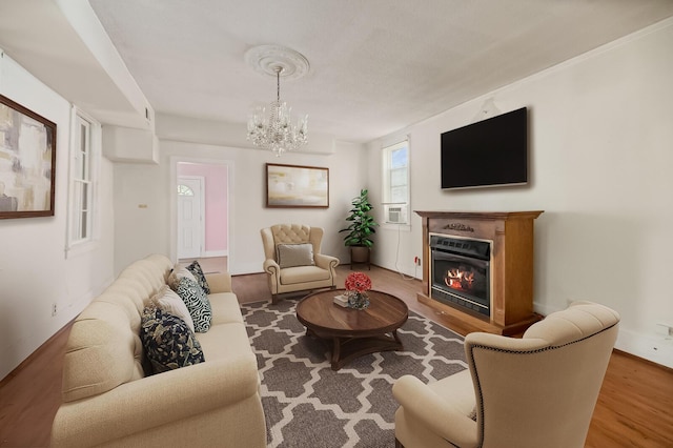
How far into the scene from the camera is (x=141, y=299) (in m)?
1.63

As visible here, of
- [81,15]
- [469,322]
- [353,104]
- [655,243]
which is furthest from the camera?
[353,104]

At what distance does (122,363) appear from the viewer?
43.2 inches

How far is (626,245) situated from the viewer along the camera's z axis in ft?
8.19

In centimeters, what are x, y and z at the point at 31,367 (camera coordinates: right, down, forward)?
(-238, 112, 225)

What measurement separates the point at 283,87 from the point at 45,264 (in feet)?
9.82

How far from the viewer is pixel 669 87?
2246 mm

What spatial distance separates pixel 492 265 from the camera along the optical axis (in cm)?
297

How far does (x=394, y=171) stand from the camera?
5.68m

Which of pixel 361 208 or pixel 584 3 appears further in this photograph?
pixel 361 208

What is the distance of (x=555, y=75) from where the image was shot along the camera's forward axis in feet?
9.77

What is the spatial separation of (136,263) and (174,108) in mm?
3227

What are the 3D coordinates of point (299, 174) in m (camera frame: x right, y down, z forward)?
(-0.75, -1.00, 5.75)

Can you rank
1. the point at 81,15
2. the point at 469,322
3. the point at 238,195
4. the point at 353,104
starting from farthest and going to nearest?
the point at 238,195, the point at 353,104, the point at 469,322, the point at 81,15

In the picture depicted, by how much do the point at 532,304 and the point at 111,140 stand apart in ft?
18.8

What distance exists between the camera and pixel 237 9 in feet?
6.95

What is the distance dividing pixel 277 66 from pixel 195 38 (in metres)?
0.76

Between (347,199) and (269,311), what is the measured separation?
3.43 m

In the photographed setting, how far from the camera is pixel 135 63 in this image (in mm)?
2934

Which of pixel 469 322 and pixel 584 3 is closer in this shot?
pixel 584 3

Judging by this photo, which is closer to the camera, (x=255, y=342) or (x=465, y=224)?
(x=255, y=342)

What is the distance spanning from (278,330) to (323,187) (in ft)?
11.8

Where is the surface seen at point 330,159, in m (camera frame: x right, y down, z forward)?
(-0.12, -1.37, 6.09)
